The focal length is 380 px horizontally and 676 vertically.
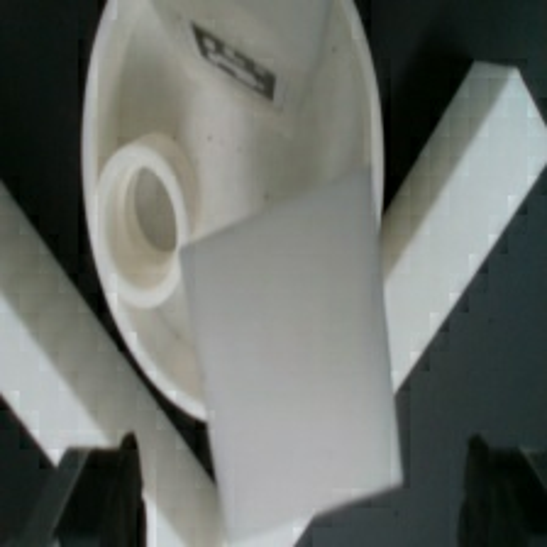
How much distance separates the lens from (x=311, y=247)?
69 mm

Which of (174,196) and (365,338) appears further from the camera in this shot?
(174,196)

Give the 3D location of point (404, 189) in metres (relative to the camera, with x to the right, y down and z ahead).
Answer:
(0.050, -0.018, 0.153)

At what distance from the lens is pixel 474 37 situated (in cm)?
14.7

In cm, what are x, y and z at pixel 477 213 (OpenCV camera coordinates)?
(6.6, -1.0, 12.8)

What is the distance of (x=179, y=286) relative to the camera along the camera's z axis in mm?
165

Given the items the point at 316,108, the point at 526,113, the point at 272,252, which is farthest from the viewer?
the point at 316,108

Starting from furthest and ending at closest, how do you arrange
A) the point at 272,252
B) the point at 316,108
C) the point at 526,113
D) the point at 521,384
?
the point at 521,384, the point at 316,108, the point at 526,113, the point at 272,252

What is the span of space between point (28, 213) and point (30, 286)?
0.025 m

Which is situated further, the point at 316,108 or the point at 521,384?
the point at 521,384

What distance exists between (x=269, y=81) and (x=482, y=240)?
82mm

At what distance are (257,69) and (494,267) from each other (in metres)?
0.124

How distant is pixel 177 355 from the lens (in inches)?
6.14

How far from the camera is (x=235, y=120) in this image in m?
0.151

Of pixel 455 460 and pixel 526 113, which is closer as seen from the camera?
pixel 526 113

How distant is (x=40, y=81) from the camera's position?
15.8cm

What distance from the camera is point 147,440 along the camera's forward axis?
16.6 centimetres

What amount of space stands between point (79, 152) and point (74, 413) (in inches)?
2.38

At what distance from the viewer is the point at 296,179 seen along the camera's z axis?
0.504ft

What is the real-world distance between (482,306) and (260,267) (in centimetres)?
13.3

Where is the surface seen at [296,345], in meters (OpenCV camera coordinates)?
(0.004, 0.008, 0.072)

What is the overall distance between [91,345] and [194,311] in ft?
0.375

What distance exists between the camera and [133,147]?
131mm
